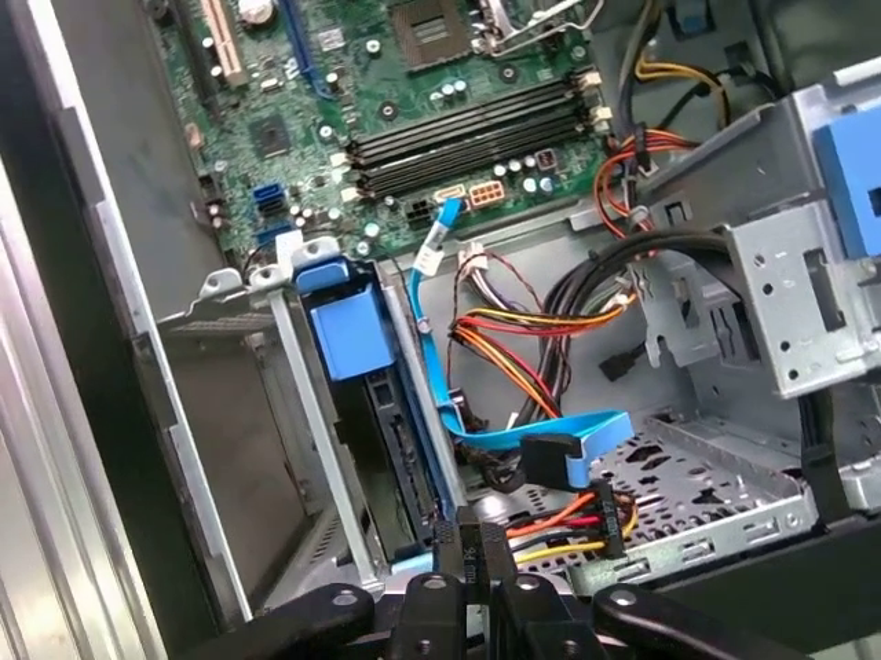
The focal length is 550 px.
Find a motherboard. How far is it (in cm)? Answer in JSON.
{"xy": [337, 117], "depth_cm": 32.5}
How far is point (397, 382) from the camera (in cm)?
19.5
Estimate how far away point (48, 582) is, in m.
0.35
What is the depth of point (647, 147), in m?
0.29
